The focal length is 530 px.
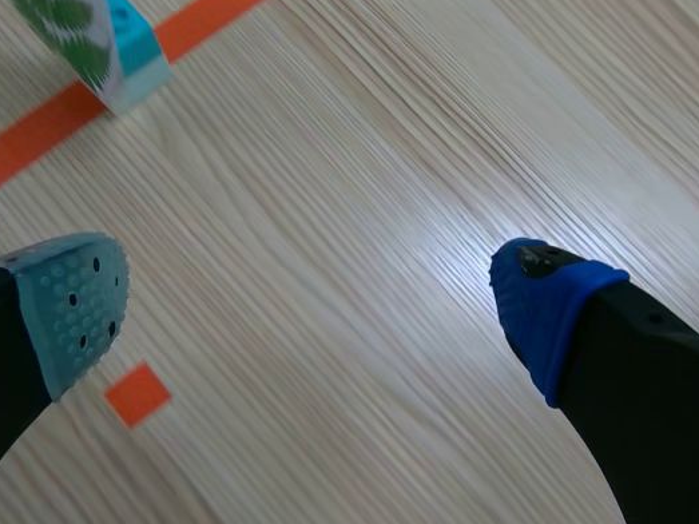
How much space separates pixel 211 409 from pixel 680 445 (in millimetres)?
180

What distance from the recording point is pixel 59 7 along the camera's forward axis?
0.548 feet

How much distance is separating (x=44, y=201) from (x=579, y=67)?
259 mm

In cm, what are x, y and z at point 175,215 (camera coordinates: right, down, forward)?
(-7.6, -2.0, 22.8)

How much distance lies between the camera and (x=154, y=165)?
0.231 metres

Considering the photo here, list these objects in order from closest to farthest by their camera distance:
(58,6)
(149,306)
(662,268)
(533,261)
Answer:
(533,261) < (58,6) < (149,306) < (662,268)

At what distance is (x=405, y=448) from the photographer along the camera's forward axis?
21.9 centimetres

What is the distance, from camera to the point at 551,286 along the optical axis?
99mm

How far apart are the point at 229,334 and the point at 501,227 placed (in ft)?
0.426

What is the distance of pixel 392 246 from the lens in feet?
0.765

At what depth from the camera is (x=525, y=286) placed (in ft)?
0.353

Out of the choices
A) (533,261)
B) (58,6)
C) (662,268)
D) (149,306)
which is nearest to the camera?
(533,261)

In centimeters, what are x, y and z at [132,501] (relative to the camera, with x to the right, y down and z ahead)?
(-8.5, 9.4, 20.8)

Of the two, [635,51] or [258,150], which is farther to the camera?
[635,51]

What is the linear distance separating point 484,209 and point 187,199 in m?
0.133

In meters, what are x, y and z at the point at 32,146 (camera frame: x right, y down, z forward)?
(-0.139, -0.051, 0.228)

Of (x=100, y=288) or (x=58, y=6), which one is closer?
(x=100, y=288)

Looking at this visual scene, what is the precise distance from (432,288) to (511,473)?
0.277 feet

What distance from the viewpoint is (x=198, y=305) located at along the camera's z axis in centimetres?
22.2

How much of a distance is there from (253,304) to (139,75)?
0.109 m

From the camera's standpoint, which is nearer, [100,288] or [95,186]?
[100,288]

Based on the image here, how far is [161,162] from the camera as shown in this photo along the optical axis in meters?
0.231

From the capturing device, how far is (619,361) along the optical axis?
8.5cm
